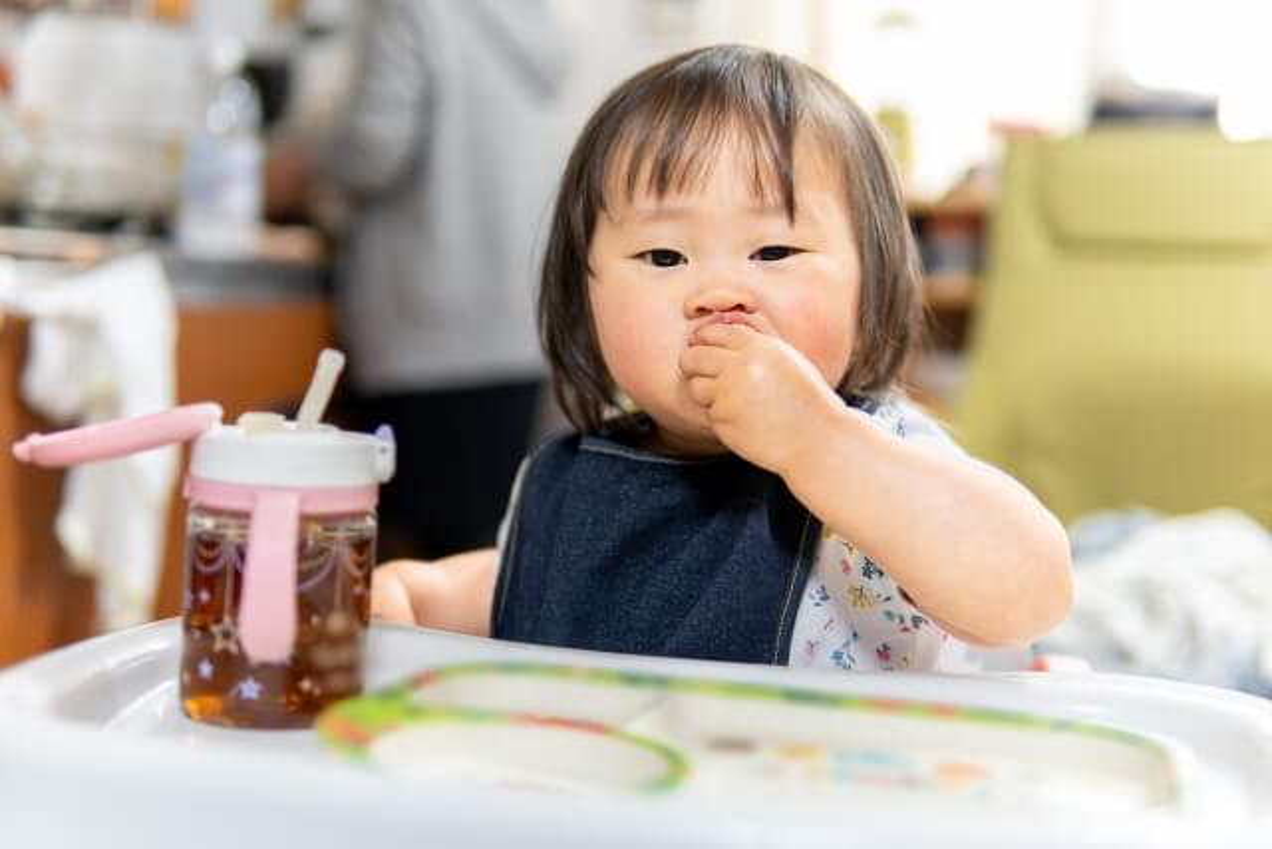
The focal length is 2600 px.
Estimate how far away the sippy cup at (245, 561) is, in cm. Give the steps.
Opposite edges: (112, 420), (312, 721)
Physical size ≈ 12.2 cm
Size in pixels = √((312 - 112)² + (721 - 420)²) = 361 px
Distance from the camera = focal length × physical size / size in pixels = 2600 × 12.2 / 361 = 87.9 cm
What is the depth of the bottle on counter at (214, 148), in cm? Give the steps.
Opposite edges: (232, 38), (202, 256)
Physical size ≈ 22.2 cm
Size in pixels = √((232 - 202)² + (256 - 38)²) = 220 px
Distance from the camera = focal length × physical size / size in pixels = 2600 × 22.2 / 220 = 262.4 cm
